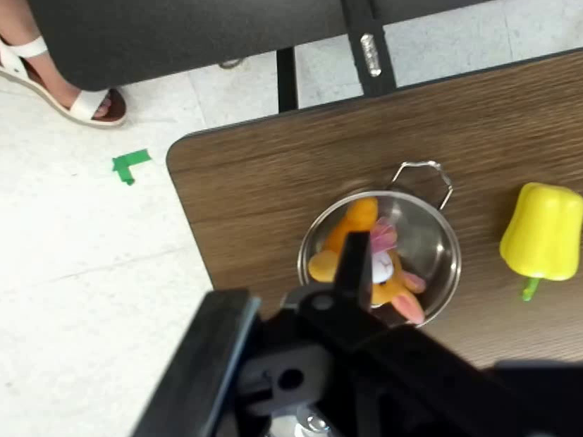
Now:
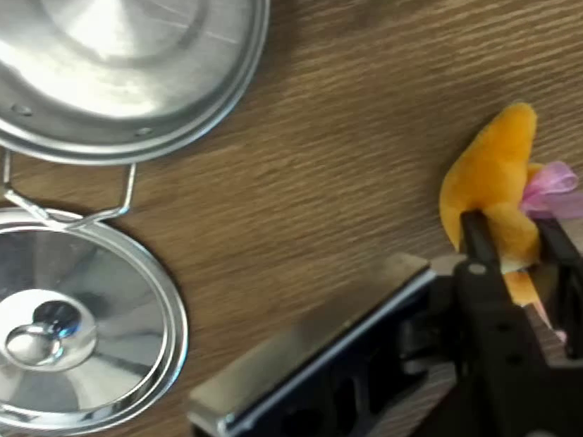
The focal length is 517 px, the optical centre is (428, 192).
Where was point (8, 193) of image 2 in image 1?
hidden
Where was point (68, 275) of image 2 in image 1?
hidden
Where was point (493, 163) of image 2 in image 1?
hidden
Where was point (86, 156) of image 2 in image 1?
hidden
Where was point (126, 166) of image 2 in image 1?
hidden
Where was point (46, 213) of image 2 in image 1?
hidden
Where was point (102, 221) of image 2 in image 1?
hidden
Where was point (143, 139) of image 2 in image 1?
hidden
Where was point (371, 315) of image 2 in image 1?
on the gripper
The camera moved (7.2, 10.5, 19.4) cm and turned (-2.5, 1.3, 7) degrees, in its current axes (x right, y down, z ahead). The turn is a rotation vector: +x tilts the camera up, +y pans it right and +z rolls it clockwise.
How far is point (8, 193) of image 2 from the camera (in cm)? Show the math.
Same point in image 1: hidden, so can't triangulate
Estimated depth ~ 17.4 cm
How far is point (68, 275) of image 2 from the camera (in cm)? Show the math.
Same point in image 1: hidden, so can't triangulate
Estimated depth ~ 18.6 cm
